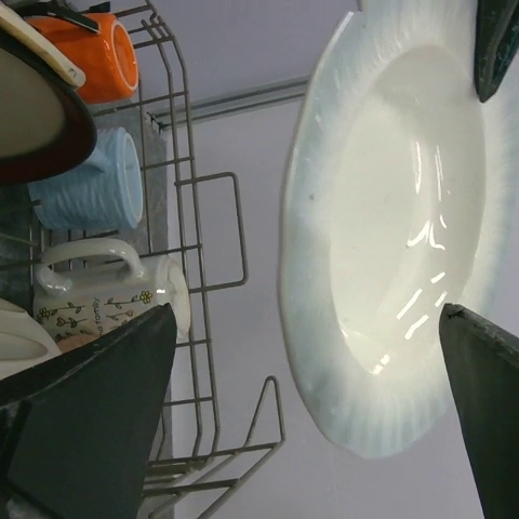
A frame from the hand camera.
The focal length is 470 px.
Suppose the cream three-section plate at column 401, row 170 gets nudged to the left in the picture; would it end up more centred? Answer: yes
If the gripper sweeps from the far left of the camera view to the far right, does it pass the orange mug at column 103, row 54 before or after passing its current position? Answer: before
